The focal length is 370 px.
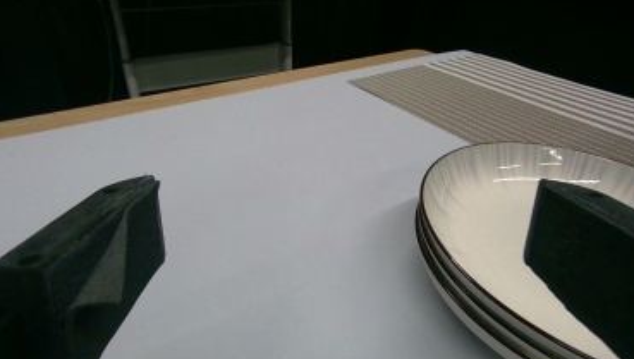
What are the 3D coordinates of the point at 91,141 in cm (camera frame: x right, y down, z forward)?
(-21.4, -3.6, 34.7)

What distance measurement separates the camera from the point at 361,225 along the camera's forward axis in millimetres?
265

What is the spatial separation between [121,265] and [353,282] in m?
0.17

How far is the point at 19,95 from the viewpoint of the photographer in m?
1.36

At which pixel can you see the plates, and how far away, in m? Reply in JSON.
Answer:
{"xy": [483, 191], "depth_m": 0.270}

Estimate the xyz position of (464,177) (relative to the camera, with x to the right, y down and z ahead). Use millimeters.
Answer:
(105, -1, 267)

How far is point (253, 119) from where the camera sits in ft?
1.32

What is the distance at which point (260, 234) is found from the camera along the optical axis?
0.25 meters

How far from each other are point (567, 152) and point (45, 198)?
0.39 m

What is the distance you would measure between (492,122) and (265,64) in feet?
5.23

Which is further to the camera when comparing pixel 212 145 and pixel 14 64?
pixel 14 64

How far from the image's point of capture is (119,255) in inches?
2.71

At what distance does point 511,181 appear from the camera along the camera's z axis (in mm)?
279

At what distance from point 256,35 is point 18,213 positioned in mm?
1661

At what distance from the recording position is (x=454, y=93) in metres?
0.48

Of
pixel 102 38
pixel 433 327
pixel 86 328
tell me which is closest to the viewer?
pixel 86 328

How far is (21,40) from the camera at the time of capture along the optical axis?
128.1cm

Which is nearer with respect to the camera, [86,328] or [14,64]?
[86,328]
